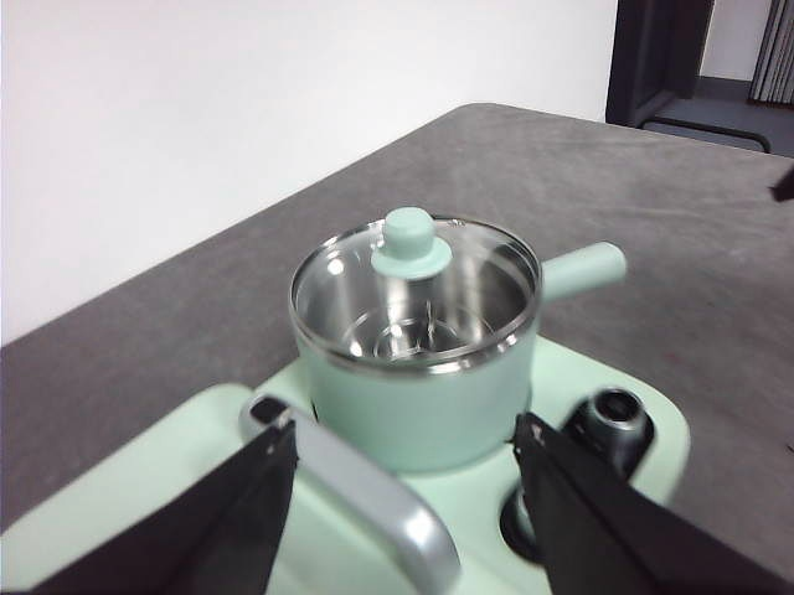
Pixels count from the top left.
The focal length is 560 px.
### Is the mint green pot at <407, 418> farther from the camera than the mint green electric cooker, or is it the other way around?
The mint green electric cooker.

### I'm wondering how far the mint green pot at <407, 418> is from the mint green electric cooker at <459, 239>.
Roughly 14.0 centimetres.

